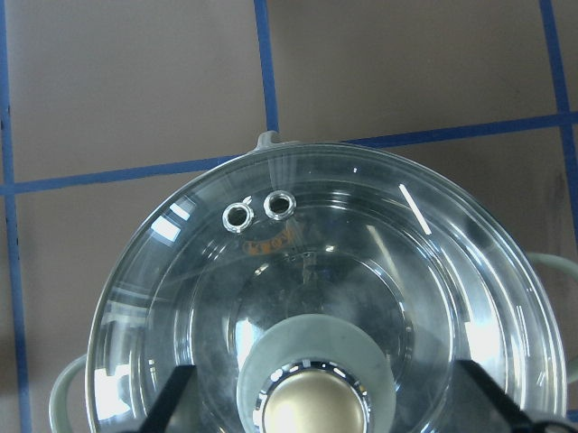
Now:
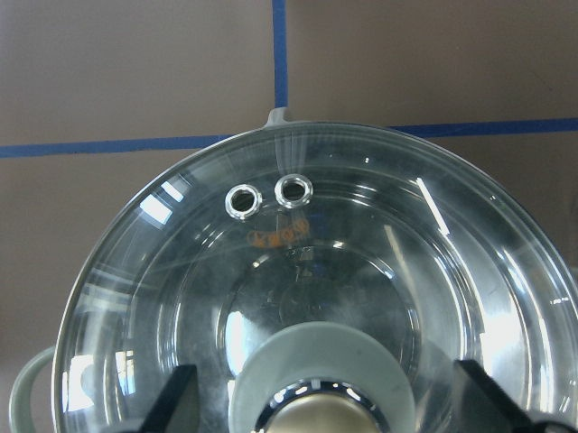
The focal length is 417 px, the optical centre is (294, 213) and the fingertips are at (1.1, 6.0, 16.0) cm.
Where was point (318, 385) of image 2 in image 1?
[308, 364]
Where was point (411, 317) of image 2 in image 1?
[402, 309]
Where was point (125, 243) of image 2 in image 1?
[139, 261]
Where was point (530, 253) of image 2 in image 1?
[498, 250]
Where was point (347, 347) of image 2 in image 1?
[333, 334]
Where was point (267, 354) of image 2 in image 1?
[266, 344]
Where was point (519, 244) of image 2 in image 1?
[488, 243]
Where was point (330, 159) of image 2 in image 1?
[313, 174]
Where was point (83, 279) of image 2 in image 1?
[105, 297]
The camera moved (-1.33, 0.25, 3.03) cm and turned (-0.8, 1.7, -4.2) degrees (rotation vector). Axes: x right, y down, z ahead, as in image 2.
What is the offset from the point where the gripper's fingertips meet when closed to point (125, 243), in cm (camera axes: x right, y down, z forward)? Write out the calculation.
Same point in image 1: (139, 261)
Lens distortion: small
Corrected for the turn = (139, 261) rotated by (0.8, -1.7, 4.2) degrees = (122, 244)
Disparity in x = 122 − 125 = -3 px, too small to triangulate
Estimated depth ≈ 20.0 cm
Right of the camera = (x − centre x) × depth ÷ focal length = (125 − 294) × 20.0 ÷ 417 = -8.1 cm
Down from the camera = (y − centre y) × depth ÷ focal length = (243 − 213) × 20.0 ÷ 417 = 1.4 cm
From the fingertips = (right, down, depth) − fingertips = (-8.1, 1.4, 20.0) − (1.1, 6.0, 16.0) = (-9.2, -4.6, 4.0) cm
Between the fingers? no
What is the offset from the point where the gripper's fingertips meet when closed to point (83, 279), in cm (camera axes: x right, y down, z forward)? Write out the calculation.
Same point in image 1: (105, 297)
Lens distortion: small
Corrected for the turn = (105, 297) rotated by (0.8, -1.7, 4.2) degrees = (85, 277)
Disparity in x = 85 − 83 = 2 px, too small to triangulate
Estimated depth ≈ 19.4 cm
Right of the camera = (x − centre x) × depth ÷ focal length = (83 − 294) × 19.4 ÷ 417 = -9.8 cm
Down from the camera = (y − centre y) × depth ÷ focal length = (279 − 213) × 19.4 ÷ 417 = 3.1 cm
From the fingertips = (right, down, depth) − fingertips = (-9.8, 3.1, 19.4) − (1.1, 6.0, 16.0) = (-10.9, -2.9, 3.4) cm
Between the fingers? no
